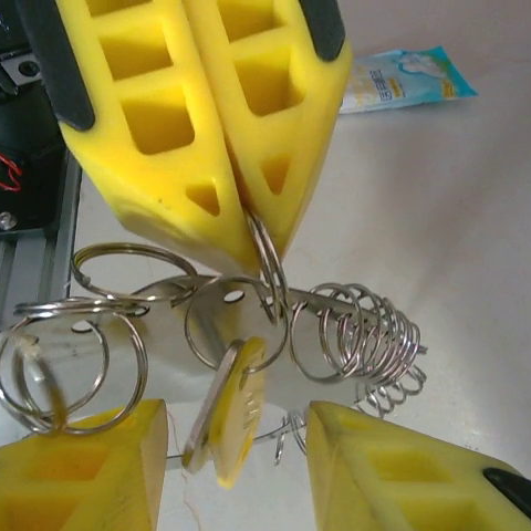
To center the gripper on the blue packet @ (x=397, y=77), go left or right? right
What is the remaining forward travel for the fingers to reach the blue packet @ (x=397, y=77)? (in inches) 14.7 in
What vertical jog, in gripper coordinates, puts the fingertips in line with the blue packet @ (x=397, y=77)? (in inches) up by 1.9 in
